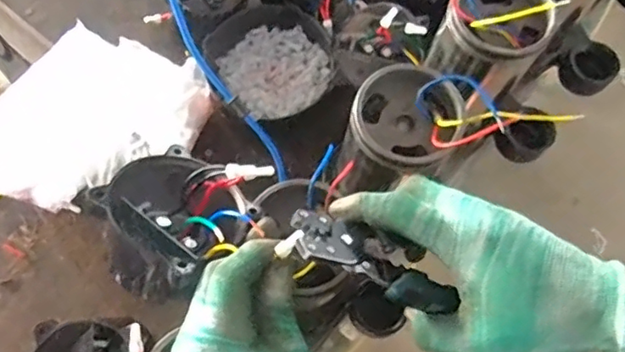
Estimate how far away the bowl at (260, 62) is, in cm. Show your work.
Edge pixels: (243, 10), (302, 112)
Physical size ~ 13.8 cm
Size in pixels = sqrt((302 - 243)**2 + (112 - 10)**2) = 118 px
Focal length ~ 570 px
Distance = focal length * physical size / size in pixels = 570 * 13.8 / 118 = 66.7 cm
